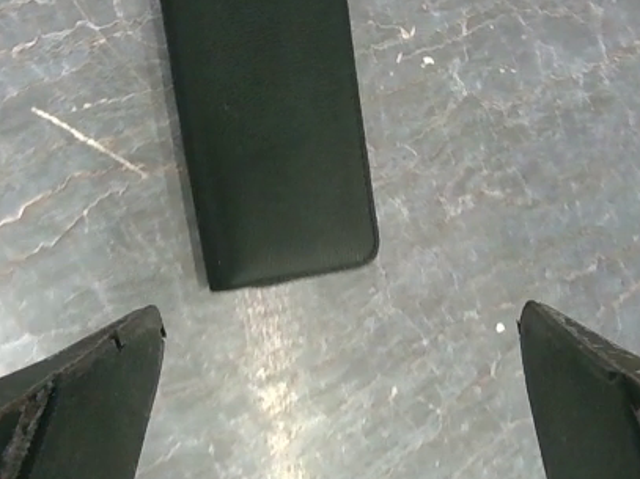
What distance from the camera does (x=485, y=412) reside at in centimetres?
45.5

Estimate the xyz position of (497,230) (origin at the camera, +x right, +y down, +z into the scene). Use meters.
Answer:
(0.134, -0.007, 0.457)

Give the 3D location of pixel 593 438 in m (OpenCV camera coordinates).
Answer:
(0.047, 0.034, 0.103)

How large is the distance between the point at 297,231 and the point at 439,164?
0.13 metres

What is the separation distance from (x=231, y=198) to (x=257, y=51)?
0.09 meters

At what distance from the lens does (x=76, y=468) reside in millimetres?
103

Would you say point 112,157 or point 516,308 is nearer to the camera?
point 112,157

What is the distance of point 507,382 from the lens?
1.516 feet

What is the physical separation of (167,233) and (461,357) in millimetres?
228

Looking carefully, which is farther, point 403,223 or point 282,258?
point 403,223

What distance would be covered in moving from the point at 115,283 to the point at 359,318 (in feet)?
0.52

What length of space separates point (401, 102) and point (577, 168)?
16.6cm

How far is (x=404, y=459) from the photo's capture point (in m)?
0.43

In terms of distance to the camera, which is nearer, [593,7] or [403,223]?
[403,223]

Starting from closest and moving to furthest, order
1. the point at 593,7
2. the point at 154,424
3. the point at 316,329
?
the point at 154,424 → the point at 316,329 → the point at 593,7

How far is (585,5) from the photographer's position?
48.8 cm

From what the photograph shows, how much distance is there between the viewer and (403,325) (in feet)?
1.41

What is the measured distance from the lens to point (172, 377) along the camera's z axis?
0.37 metres

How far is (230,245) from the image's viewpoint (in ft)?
1.17

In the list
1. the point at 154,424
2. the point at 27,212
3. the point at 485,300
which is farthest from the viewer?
the point at 485,300

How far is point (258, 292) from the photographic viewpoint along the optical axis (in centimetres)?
39.1

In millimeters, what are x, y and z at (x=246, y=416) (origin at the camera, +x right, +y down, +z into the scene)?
(-46, 112, 388)

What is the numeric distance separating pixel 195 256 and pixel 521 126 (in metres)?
0.26
